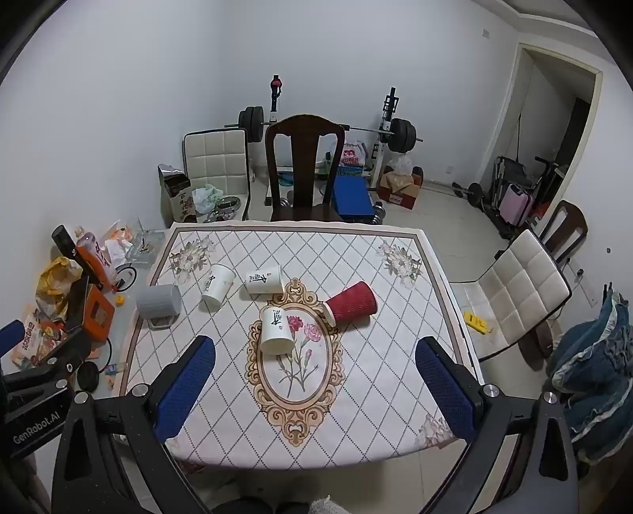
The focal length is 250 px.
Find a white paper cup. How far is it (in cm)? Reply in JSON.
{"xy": [275, 341], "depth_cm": 48.2}
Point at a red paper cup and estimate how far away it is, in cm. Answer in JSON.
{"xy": [355, 302], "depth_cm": 54.6}
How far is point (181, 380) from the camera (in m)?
0.078
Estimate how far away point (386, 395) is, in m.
0.472
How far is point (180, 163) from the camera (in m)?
1.238
